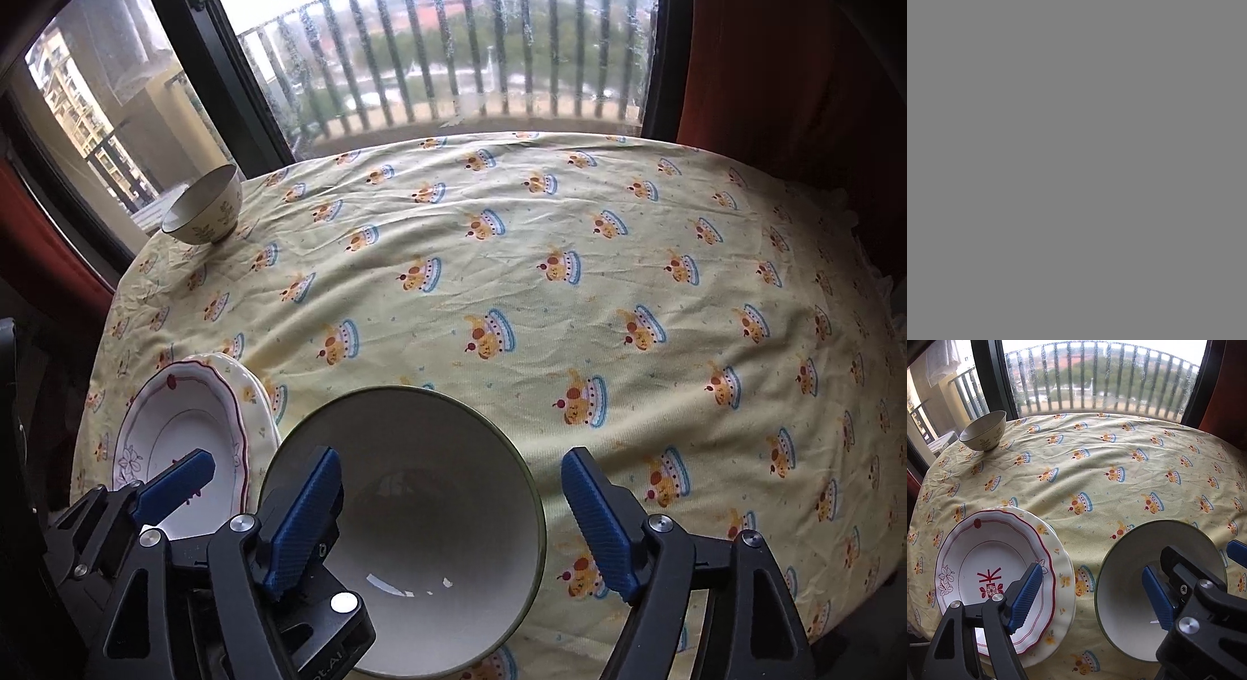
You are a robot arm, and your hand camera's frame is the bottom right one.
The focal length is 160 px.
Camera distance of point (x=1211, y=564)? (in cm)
approx. 10.6 centimeters
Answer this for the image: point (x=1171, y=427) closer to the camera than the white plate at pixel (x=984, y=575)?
nope
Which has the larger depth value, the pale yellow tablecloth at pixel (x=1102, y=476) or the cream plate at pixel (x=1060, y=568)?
the pale yellow tablecloth
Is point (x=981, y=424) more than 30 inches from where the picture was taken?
nope
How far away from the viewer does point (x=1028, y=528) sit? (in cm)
approx. 17.3 centimeters
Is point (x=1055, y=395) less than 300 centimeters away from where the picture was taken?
yep
